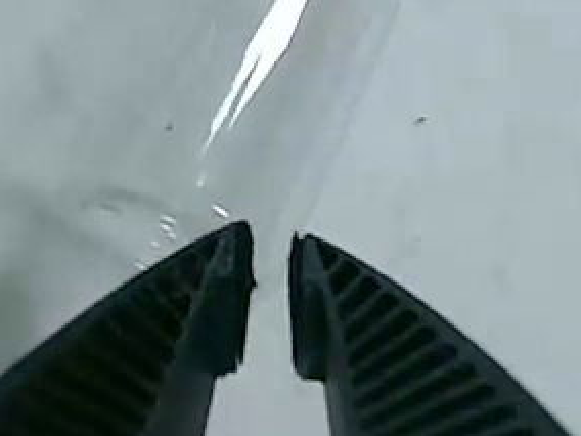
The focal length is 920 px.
**How far off is the surface at x=21, y=256 from whoever took this picture?
(A) 3.0 inches
(B) 7.2 inches
(C) 4.7 inches
(D) 2.0 inches**
B

**Find the depth of the surface at x=273, y=164.
(A) 8.1 inches
(B) 17.7 inches**
A

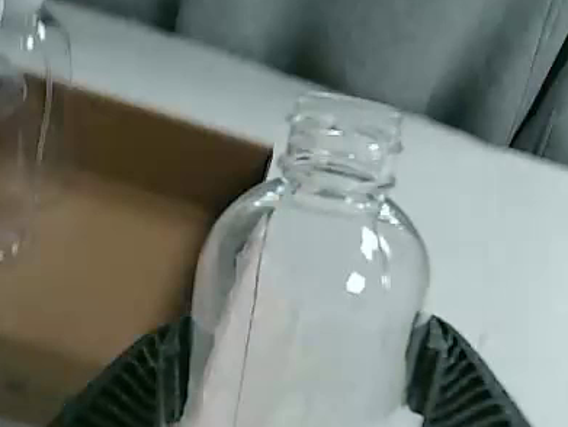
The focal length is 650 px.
**How far off is the surface at x=268, y=44 from whoever took this picture?
(A) 42.7 inches
(B) 182.6 inches
(C) 20.6 inches
(D) 88.2 inches**
C

**Find the depth of the surface at x=475, y=189.
(A) 18.6 inches
(B) 9.5 inches**
A

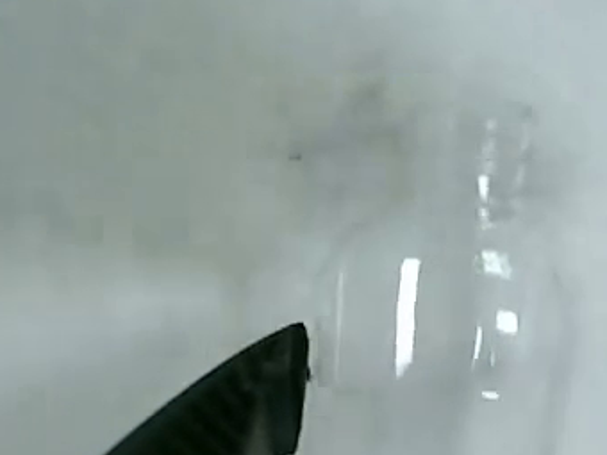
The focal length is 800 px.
**How far off is the surface at x=166, y=306 from whoever took this picture?
(A) 3.9 inches
(B) 6.0 inches**
B

**Find the depth of the surface at x=149, y=147.
(A) 2.6 inches
(B) 5.7 inches**
B

